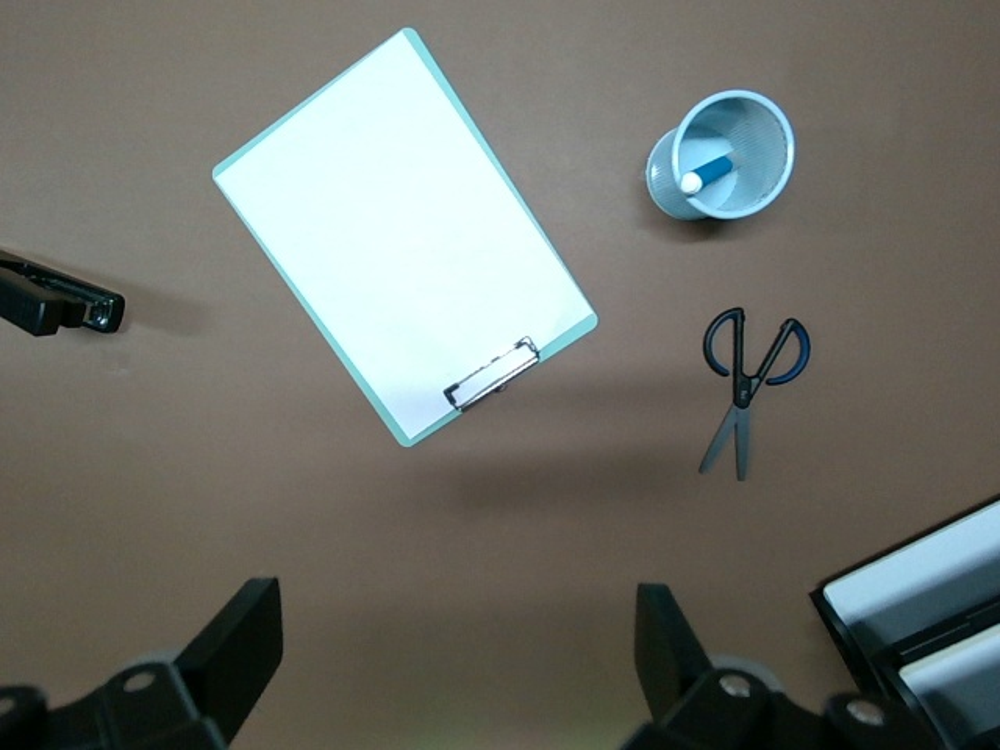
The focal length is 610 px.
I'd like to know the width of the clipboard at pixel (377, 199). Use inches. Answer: 8.7 inches
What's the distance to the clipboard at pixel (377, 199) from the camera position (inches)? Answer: 21.3 inches
